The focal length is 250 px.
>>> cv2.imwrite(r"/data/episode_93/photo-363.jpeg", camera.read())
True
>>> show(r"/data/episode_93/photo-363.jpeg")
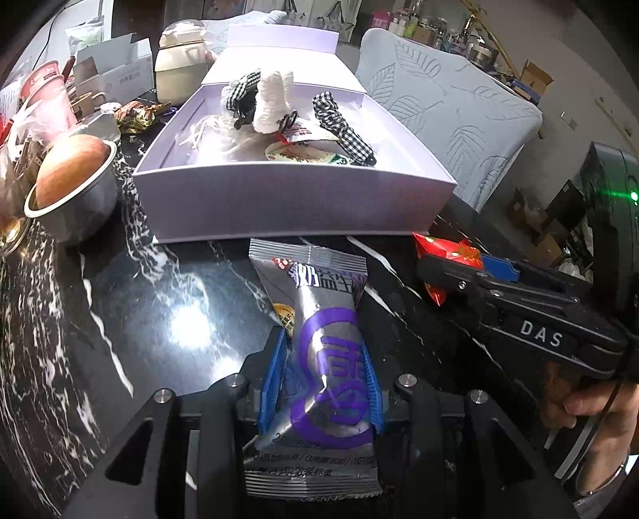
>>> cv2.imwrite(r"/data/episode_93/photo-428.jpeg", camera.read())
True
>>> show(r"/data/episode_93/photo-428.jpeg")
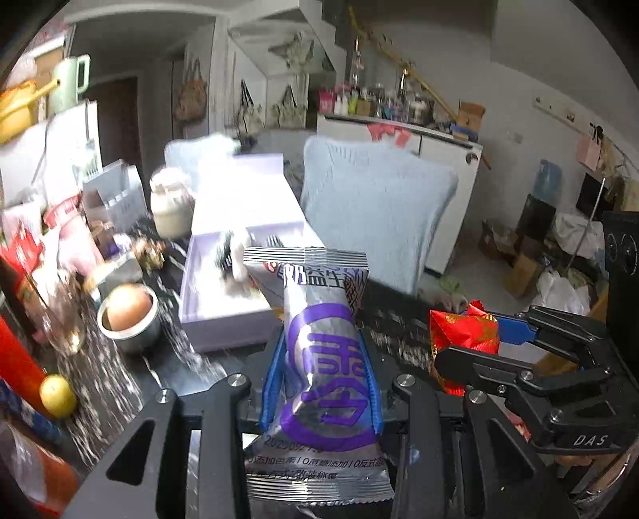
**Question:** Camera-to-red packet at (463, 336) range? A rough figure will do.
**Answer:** Looks like 4 inches.

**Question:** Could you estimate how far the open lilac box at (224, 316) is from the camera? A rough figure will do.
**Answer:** Roughly 10 inches from the viewpoint.

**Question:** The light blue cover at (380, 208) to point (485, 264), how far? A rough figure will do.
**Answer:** They're about 75 inches apart.

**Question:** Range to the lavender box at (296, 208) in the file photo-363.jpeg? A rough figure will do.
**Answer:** Estimated at 6 inches.

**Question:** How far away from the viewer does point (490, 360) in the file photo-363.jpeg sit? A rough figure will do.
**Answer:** It's roughly 6 inches from the lens.

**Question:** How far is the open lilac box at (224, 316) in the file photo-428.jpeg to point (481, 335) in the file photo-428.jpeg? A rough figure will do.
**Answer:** The distance is about 10 inches.

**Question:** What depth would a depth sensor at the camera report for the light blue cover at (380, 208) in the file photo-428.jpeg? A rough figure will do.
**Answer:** Estimated at 25 inches.

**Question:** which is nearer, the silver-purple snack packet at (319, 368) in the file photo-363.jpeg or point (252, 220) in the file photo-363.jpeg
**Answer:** I'd say the silver-purple snack packet at (319, 368) in the file photo-363.jpeg.

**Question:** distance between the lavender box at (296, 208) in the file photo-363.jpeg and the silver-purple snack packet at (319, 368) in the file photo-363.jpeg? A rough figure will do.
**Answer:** 4 inches

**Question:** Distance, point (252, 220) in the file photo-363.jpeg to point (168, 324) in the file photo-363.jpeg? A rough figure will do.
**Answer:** Approximately 3 inches.

